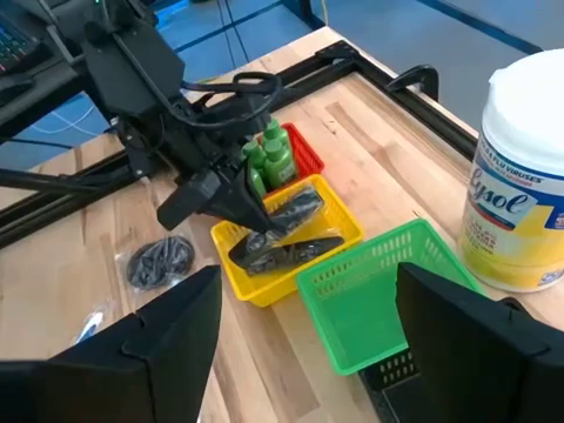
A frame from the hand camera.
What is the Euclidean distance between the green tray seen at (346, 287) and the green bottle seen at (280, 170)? That's roughly 6.5 in.
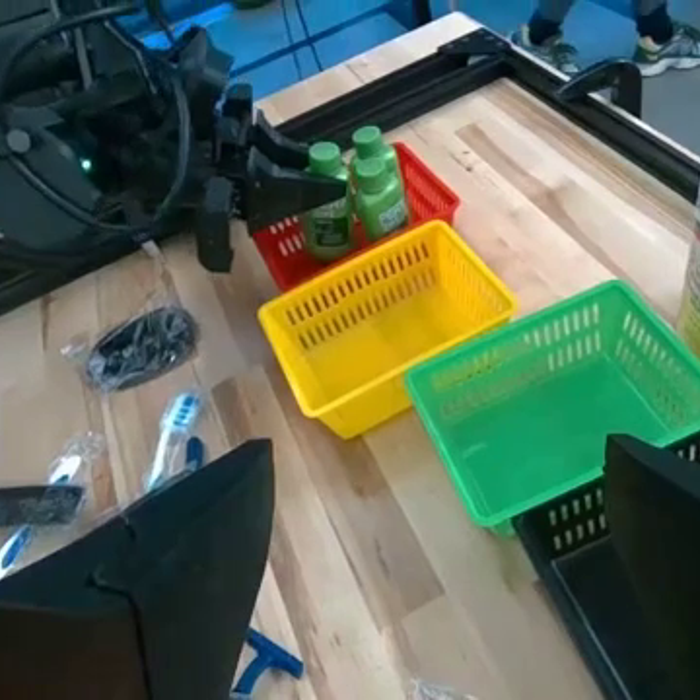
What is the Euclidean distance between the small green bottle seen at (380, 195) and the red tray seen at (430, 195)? That's roughly 2.6 in.
